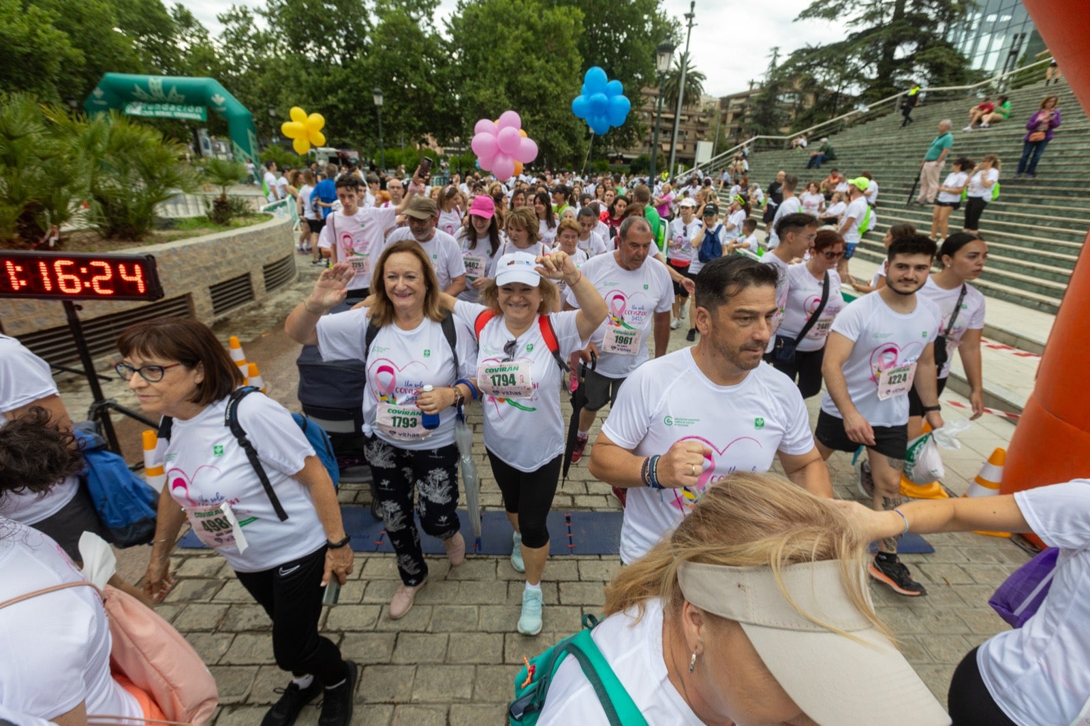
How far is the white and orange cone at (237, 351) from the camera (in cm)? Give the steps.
Edge pixels: (231, 335), (242, 367)
Real size ≈ 32.6 cm
Apparent size = √((242 − 231)² + (367 − 335)²) = 34 px
Focal length ≈ 480 px
Depth = focal length × real size / apparent size = 480 × 32.6 / 34 = 460.2 cm
